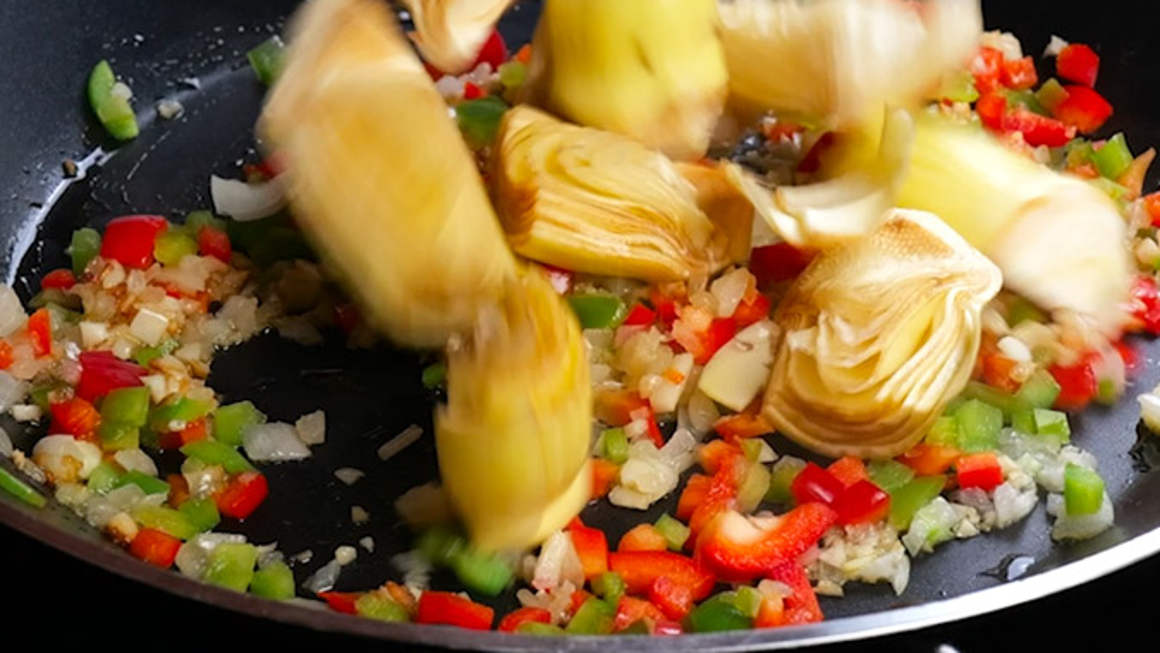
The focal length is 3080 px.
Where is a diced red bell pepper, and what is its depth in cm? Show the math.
Location: (760, 540)
Opposite edges: (695, 557), (834, 521)
Size in the image = sqrt((834 - 695)^2 + (557 - 521)^2) = 144 px
Real size ≈ 2.0 cm
Depth = focal length * real size / size in the image = 3080 * 2.0 / 144 = 42.8 cm
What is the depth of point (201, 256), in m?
0.48
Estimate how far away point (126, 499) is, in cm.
43.5
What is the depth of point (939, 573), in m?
0.43
